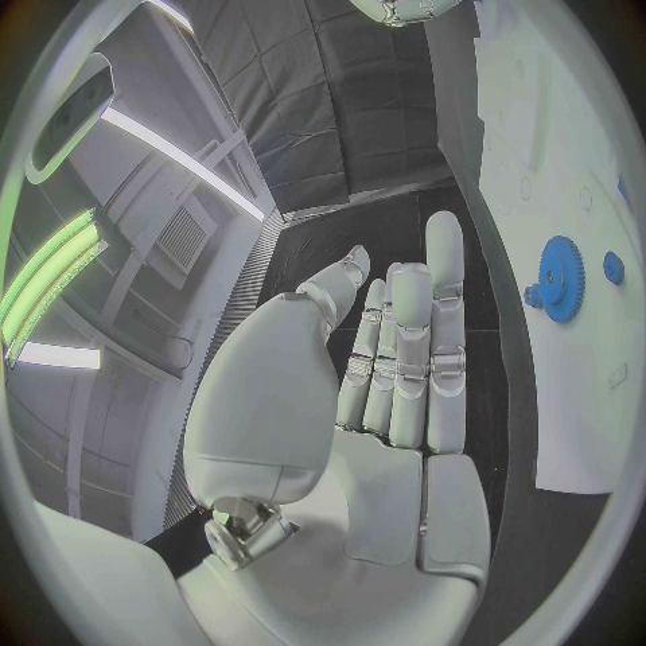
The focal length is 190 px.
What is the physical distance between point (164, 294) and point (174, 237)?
0.461 meters

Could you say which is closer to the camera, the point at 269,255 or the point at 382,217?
the point at 382,217

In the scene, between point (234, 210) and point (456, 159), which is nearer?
point (456, 159)

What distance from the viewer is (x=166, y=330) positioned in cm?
137.2

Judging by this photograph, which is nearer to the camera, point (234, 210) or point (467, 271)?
point (467, 271)

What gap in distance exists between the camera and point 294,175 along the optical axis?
1.135 meters

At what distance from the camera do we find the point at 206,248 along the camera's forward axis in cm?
174.8

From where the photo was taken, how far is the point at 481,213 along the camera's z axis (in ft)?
0.822

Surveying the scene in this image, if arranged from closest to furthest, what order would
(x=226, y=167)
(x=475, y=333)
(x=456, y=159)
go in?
(x=456, y=159), (x=475, y=333), (x=226, y=167)

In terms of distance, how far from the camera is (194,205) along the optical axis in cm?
153.8

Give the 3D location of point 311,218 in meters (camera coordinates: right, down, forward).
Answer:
(-0.120, -0.682, 1.391)

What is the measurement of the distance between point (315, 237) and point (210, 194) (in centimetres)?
155.1

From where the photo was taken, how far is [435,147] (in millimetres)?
759

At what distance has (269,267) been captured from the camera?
4.522ft

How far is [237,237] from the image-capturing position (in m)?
1.998

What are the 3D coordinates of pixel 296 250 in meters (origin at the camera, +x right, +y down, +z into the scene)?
(-0.216, -0.427, 1.289)

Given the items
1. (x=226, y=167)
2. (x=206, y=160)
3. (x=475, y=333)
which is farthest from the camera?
(x=226, y=167)

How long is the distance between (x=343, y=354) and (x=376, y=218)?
706 millimetres

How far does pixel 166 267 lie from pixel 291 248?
1.281 meters

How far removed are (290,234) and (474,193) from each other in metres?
1.374

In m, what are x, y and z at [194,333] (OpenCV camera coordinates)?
(-1.230, 0.068, 1.454)

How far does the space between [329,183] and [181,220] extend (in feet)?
5.031

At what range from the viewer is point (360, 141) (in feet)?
2.889
